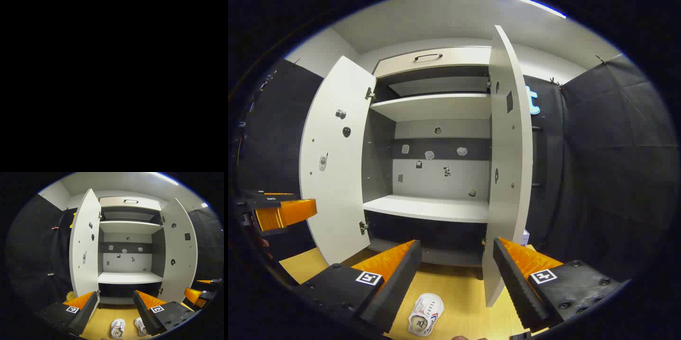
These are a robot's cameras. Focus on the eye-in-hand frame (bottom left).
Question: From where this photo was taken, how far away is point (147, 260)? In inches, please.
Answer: Its depth is about 26.3 in.

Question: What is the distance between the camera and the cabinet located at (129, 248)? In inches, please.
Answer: Its depth is about 26.7 in.

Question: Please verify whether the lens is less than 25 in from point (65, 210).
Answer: nope

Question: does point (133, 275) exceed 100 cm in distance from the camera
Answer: nope

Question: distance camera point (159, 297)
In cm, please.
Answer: Estimated at 37.2 cm.

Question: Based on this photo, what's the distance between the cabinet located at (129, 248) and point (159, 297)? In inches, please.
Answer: They're about 21.3 in apart.

